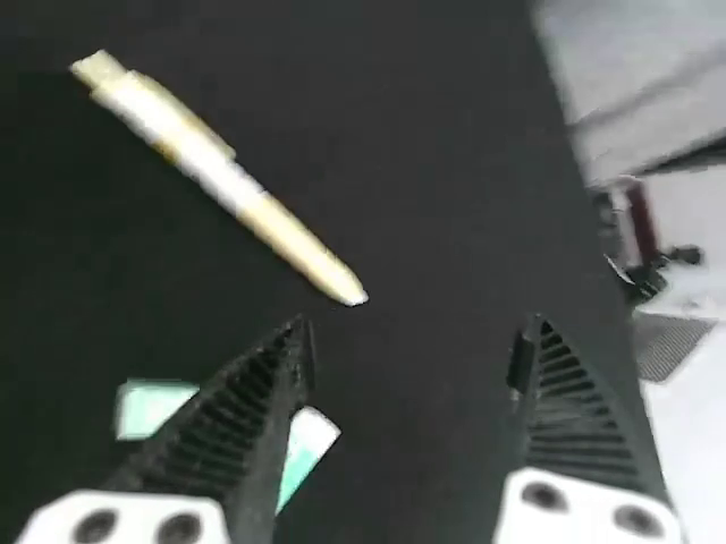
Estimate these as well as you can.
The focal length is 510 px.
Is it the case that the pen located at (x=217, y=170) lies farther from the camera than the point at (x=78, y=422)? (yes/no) Yes
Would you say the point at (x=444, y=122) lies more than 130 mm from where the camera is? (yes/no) Yes
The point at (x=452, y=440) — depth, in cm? About 27.4 cm
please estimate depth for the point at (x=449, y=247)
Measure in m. About 0.277 m
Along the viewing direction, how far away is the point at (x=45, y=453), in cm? About 17.9 cm
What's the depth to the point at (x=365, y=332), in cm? About 24.8 cm
